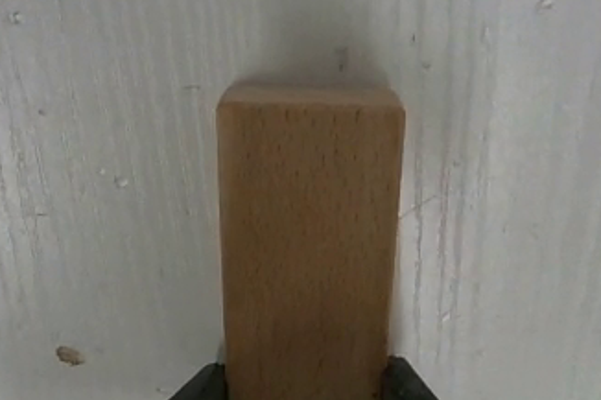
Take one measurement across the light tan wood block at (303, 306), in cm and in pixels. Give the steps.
Actual span ≈ 2.9 cm
Opposite edges: (224, 303), (390, 310)
Span in pixels = √((390 - 224)² + (310 - 303)²) = 166 px
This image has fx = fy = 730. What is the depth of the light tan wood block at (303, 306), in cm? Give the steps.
Depth = focal length · actual span / span in pixels = 730 · 2.9 / 166 = 12.8 cm
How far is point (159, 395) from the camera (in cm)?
15.2
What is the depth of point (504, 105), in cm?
13.1
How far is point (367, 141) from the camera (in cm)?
11.7
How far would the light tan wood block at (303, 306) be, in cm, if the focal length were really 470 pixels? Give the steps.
Depth = focal length · actual span / span in pixels = 470 · 2.9 / 166 = 8.2 cm
